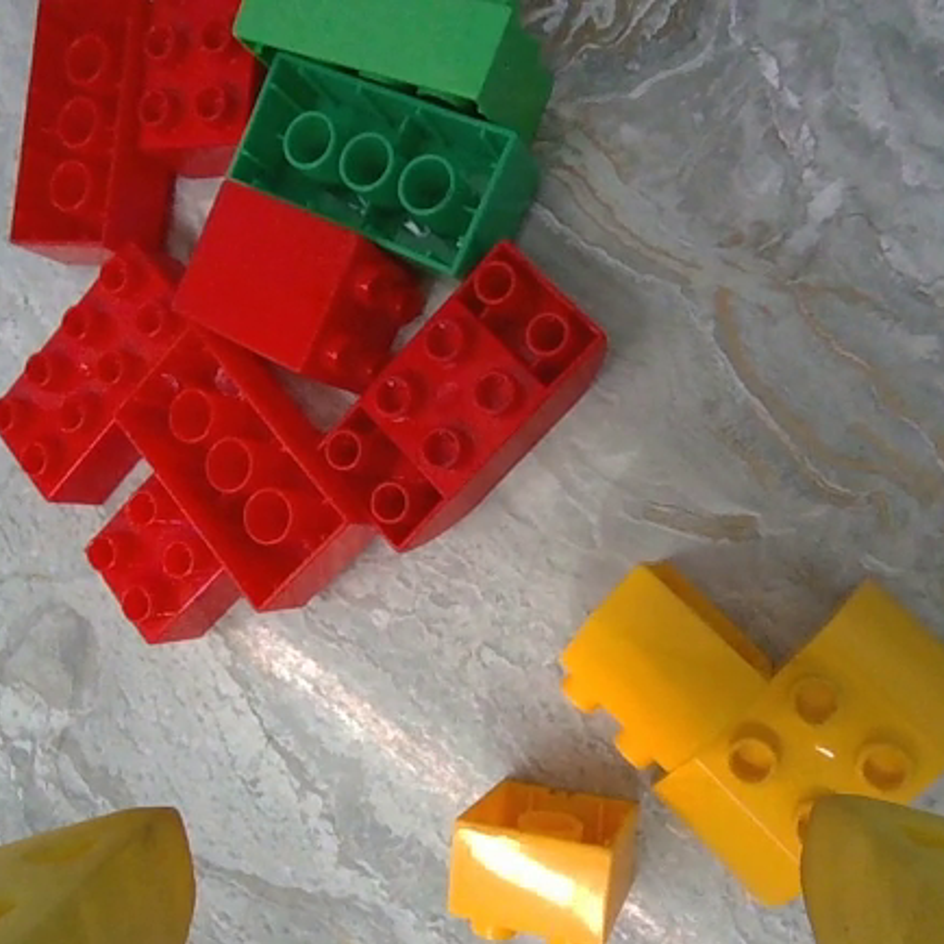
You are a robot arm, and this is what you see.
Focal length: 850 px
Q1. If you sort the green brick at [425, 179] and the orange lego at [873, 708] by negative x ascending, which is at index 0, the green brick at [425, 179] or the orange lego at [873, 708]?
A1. The orange lego.

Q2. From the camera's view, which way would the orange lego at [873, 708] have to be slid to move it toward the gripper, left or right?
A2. Left.

